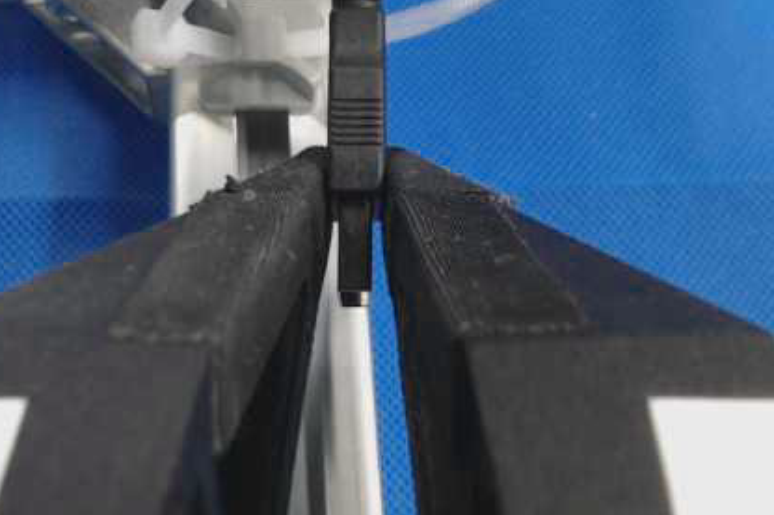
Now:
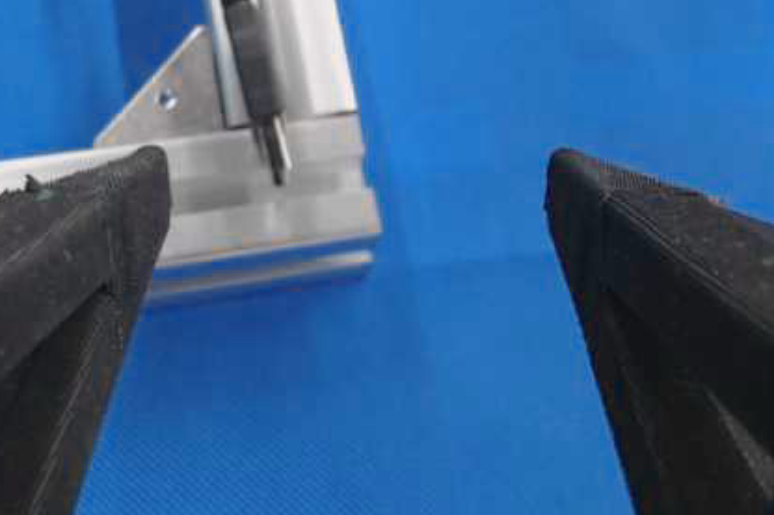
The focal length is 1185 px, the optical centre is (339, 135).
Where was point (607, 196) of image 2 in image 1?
on the gripper
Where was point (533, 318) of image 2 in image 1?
out of view
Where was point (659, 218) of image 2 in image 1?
on the gripper
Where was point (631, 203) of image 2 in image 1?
on the gripper
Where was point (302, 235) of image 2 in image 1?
out of view
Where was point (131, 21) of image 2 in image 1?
out of view
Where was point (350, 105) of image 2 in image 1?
out of view
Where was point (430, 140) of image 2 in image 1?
out of view
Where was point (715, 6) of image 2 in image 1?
out of view
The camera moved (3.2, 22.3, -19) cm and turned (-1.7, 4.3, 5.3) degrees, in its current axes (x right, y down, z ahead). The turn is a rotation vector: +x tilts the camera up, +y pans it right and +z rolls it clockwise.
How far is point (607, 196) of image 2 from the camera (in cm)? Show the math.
Same point in image 1: it moves with the camera, so can't triangulate
Depth ≈ 12.9 cm
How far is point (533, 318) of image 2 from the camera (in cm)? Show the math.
Same point in image 1: out of view, so can't triangulate
Depth ≈ 26.7 cm
